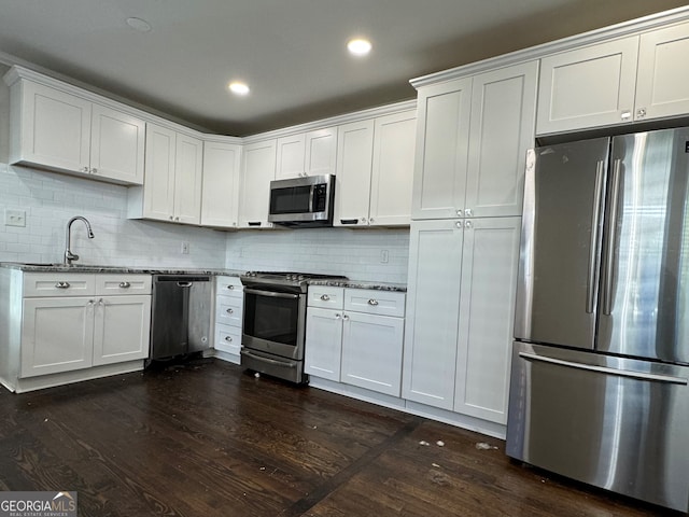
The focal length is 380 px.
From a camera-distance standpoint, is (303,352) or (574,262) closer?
(574,262)

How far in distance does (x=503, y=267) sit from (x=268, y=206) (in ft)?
7.92

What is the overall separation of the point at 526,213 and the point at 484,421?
1312 millimetres

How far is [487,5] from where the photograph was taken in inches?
83.1

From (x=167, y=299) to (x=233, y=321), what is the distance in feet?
2.07

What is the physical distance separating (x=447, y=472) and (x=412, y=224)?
1518 millimetres

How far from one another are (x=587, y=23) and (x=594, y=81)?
55 centimetres

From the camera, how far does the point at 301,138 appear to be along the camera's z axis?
3582mm

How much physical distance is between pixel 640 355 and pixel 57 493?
263cm

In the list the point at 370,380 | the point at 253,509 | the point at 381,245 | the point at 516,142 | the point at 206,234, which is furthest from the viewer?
the point at 206,234

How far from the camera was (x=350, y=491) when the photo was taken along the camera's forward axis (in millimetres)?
1711

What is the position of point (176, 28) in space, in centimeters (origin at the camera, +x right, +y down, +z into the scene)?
(-109, -148, 243)

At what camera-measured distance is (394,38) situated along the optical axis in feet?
8.00

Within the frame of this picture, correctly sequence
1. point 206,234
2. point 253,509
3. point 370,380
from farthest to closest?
point 206,234, point 370,380, point 253,509

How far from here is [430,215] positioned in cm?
256

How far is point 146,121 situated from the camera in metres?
3.51

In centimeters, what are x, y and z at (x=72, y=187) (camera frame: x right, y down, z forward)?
(-239, -62, 331)

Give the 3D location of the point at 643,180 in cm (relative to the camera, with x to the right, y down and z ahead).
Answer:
(139, -36, 174)

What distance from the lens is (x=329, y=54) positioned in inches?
105

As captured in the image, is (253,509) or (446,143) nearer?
(253,509)

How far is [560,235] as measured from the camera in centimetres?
194

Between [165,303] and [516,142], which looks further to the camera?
[165,303]

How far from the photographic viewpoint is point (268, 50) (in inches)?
104
